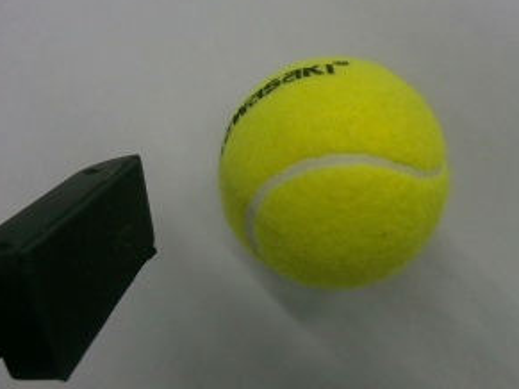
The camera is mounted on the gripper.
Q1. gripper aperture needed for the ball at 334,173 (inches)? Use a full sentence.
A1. Edge to edge, the ball at 334,173 spans 2.3 inches.

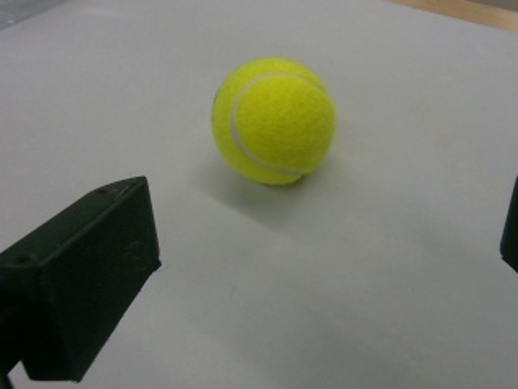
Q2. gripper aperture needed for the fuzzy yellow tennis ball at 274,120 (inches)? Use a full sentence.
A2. Edge to edge, the fuzzy yellow tennis ball at 274,120 spans 2.4 inches.

